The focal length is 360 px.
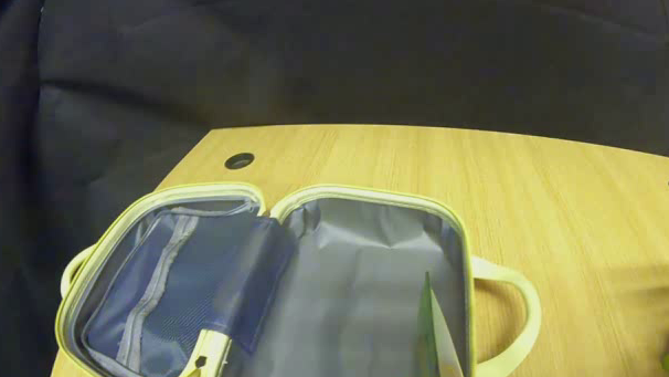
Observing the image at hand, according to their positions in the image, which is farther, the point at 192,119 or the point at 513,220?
the point at 192,119

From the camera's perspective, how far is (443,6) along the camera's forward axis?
47.9 cm

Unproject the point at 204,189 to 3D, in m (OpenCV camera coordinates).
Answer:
(-0.184, -0.004, 0.475)

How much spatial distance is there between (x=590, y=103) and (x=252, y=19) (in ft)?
2.078

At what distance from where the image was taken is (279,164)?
608 millimetres

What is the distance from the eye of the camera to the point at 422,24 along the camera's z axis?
51.0 centimetres

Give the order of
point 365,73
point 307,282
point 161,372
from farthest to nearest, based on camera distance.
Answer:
point 365,73, point 307,282, point 161,372

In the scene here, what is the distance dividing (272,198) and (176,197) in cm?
14.9

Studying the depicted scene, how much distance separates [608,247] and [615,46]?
1.313 feet

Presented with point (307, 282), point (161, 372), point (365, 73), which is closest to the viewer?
point (161, 372)

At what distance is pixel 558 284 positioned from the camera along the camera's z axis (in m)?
0.340

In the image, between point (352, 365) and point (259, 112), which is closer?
point (352, 365)

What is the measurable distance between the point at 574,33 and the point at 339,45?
392 mm

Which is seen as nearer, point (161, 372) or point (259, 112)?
point (161, 372)

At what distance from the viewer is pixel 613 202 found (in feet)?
1.466

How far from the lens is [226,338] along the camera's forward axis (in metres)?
0.283

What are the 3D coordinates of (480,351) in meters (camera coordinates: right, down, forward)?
(0.135, 0.179, 0.286)

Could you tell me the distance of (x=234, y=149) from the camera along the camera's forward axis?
68.3 centimetres

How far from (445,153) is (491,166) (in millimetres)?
87

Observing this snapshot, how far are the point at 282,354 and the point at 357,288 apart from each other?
119 millimetres

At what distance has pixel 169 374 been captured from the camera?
281mm

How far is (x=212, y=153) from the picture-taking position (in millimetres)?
687

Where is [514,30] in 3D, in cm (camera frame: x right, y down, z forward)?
(26.4, -30.9, 47.3)
